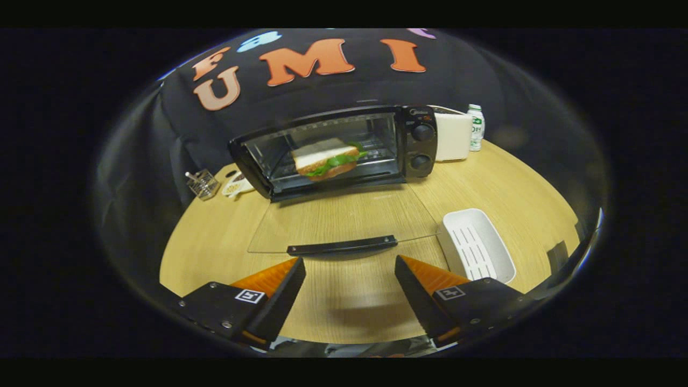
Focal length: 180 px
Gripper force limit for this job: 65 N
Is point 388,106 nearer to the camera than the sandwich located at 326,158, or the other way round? point 388,106
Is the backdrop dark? Yes, it is.
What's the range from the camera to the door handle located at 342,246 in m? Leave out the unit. 0.22
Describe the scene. A gripper with two orange and black fingers faces a light wood table with an open black toaster oven on it. Food with green leaves sits inside the oven, and a white slotted tray is on the right. Colorful letters hang on a dark backdrop behind the table.
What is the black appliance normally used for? Toasting or heating food
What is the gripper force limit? 65 N
